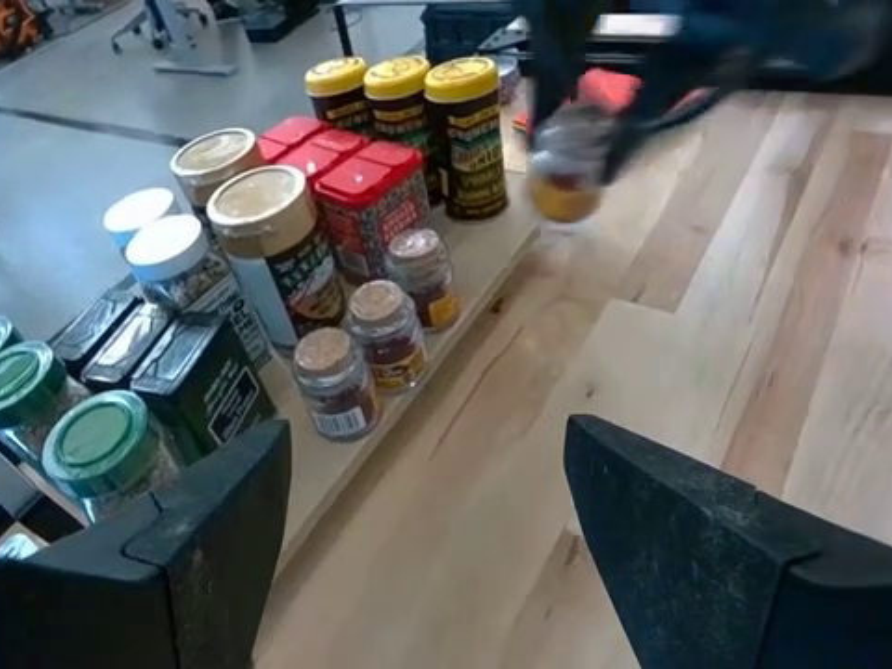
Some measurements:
In the frame, is the wooden board @ (x=487, y=244) to the right or to the left of the tan-lidded jar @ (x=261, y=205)?

Right.

If the gripper moves 800 mm straight forward, do its fingertips overshoot the position level with the wooden board @ (x=487, y=244)? True or false?

True.

Would the fingertips undershoot the level of the tan-lidded jar were the gripper moved 410 mm forward along its axis? True or false?

False.

Can you tell me whether the gripper should move up or down in the image to get away from the tan-lidded jar?

Down.

